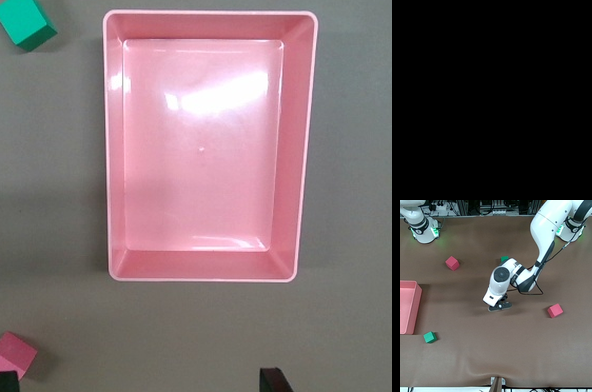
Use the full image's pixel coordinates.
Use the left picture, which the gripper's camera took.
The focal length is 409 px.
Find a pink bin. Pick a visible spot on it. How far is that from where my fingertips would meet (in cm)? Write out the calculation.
Where the fingertips would meet: pixel (139, 374), depth ≈ 16.4 cm
Pink bin: pixel (200, 271), depth ≈ 54.8 cm
Ahead = object depth - fingertip depth = 54.8 - 16.4 = 38.4 cm
Right of the fingertips ≈ 5.6 cm
Down from the fingertips ≈ 0.1 cm
Straight-line distance = sqrt(ahead^2 + right^2 + down^2) = sqrt(38.4^2 + 5.6^2 + 0.1^2) = 38.8 cm
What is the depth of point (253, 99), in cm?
56.4
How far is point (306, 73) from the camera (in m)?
0.48
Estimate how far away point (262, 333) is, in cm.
65.1
